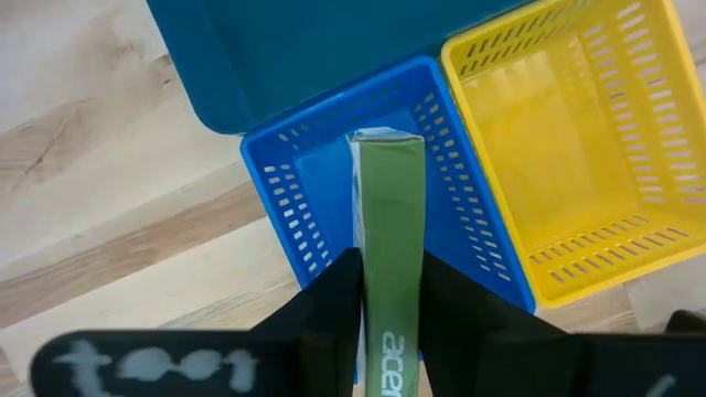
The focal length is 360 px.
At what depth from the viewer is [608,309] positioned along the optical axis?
24.9cm

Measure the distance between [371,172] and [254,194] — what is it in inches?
7.61

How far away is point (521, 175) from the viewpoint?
9.54 inches

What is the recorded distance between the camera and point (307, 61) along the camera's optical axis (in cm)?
24.9

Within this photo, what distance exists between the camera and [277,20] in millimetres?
247

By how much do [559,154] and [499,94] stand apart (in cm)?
5.8

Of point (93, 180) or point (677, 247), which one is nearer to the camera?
point (677, 247)

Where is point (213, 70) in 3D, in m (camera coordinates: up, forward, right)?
(0.084, 0.226, -0.090)

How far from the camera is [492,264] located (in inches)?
8.66

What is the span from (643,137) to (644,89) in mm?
30

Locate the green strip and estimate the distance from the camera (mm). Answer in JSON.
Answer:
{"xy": [388, 222], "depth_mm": 81}

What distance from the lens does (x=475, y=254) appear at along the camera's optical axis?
244 millimetres

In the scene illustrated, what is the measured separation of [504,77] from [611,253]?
12.7cm

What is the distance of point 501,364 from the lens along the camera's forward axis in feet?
0.164

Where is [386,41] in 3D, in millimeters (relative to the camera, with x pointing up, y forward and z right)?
(110, 244, 21)

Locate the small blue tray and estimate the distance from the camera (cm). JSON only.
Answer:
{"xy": [289, 182], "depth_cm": 23.0}

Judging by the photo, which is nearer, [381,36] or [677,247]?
[677,247]

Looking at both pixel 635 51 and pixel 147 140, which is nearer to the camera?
pixel 635 51

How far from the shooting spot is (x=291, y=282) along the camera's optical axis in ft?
0.855
